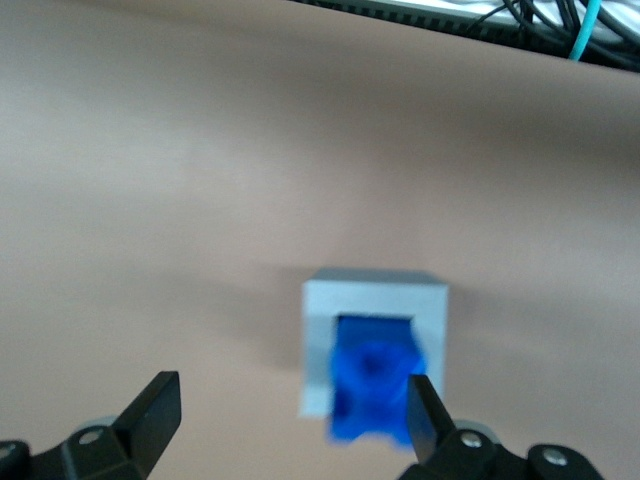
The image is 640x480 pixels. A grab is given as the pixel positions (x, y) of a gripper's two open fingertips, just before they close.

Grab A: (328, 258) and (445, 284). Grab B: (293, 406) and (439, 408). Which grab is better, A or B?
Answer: B

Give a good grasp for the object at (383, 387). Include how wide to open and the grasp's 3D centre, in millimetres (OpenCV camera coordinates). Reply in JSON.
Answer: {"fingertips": [[300, 365], [454, 364]], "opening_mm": 89, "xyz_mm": [30, 72, 223]}

